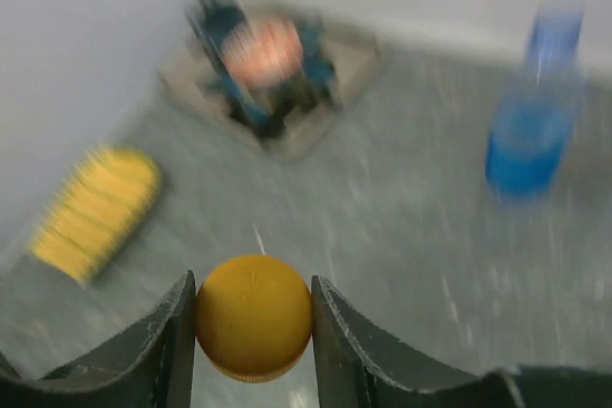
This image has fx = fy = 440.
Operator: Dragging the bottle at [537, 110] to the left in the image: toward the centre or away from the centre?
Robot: toward the centre
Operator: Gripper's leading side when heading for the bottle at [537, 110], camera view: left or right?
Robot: right
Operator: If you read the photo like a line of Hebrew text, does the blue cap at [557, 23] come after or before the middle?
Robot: before
